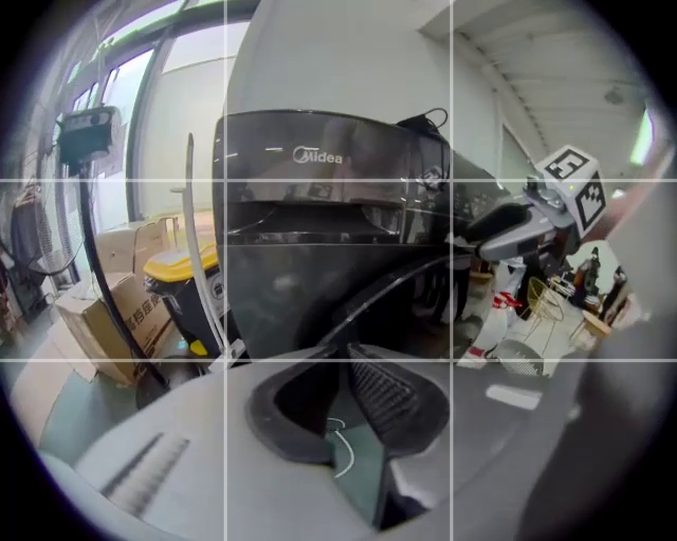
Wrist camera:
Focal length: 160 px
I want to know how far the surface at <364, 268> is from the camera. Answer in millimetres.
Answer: About 185 mm.
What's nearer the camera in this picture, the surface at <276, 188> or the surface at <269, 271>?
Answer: The surface at <276, 188>.
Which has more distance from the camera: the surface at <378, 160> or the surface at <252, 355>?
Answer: The surface at <252, 355>.
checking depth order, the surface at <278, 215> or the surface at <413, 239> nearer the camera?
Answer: The surface at <278, 215>.
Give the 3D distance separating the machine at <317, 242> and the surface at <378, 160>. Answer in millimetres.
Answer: About 104 mm.
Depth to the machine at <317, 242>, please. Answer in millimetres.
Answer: About 160 mm.
